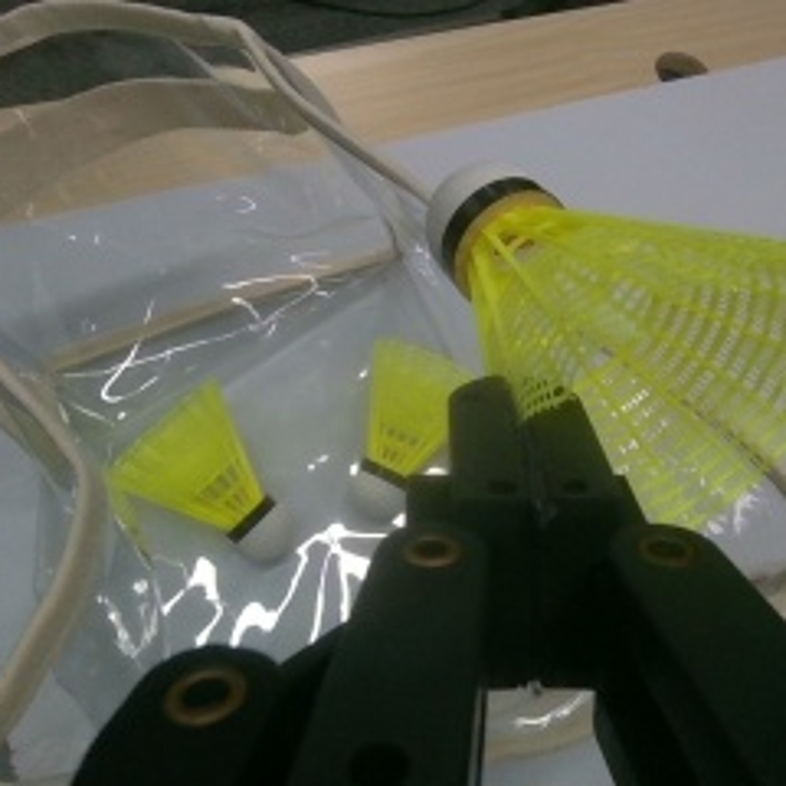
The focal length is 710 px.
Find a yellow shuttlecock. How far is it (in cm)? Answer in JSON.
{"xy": [185, 466], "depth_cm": 30.3}
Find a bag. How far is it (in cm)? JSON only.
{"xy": [119, 227], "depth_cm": 38.1}
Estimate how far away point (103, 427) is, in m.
0.335
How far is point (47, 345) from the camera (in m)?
0.346
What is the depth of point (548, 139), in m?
0.474
